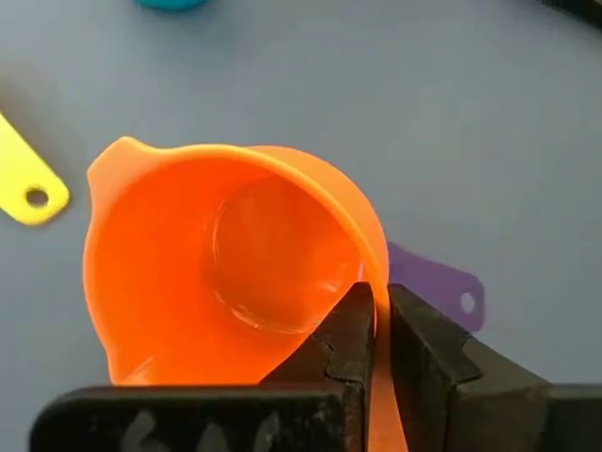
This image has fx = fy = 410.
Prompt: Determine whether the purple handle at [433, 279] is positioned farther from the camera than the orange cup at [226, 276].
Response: yes

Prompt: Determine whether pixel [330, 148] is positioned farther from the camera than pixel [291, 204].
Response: yes

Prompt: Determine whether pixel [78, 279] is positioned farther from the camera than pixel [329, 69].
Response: no

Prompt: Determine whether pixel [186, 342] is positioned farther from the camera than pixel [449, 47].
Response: no

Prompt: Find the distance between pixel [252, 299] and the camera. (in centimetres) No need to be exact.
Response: 15 cm

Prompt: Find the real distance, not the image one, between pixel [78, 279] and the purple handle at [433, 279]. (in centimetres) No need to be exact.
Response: 19 cm

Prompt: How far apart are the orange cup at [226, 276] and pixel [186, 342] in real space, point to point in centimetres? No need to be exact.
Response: 3 cm

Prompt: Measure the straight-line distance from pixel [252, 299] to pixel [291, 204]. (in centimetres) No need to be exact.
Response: 4 cm

